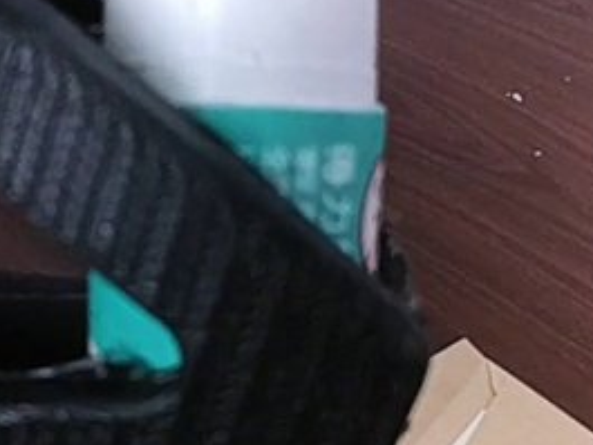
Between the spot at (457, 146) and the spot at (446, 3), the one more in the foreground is the spot at (457, 146).
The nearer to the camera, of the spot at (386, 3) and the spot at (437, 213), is the spot at (437, 213).
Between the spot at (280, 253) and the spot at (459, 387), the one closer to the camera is the spot at (280, 253).
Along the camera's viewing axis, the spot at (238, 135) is 5.0 cm out.
